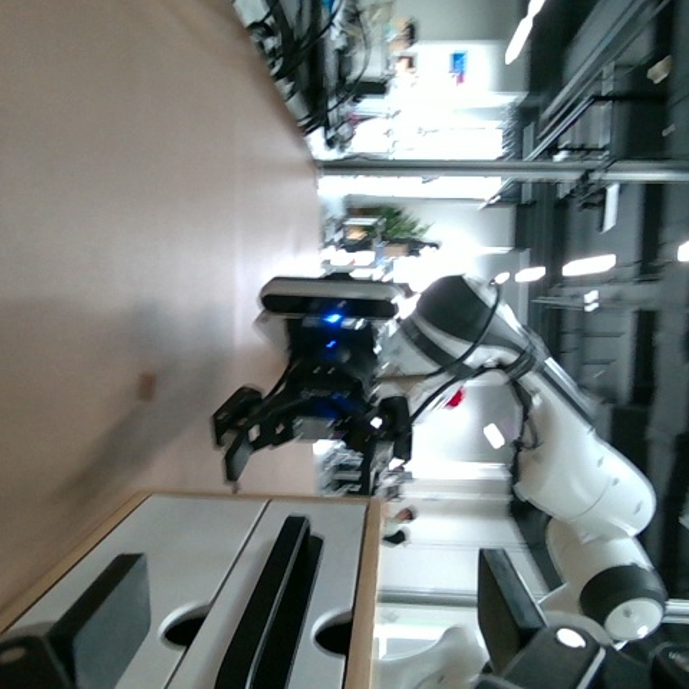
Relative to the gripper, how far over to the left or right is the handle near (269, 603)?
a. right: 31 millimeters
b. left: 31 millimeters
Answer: b
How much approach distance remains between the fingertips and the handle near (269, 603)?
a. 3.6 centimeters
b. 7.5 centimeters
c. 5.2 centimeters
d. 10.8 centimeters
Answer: d
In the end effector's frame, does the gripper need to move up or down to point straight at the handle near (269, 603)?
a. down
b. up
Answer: a
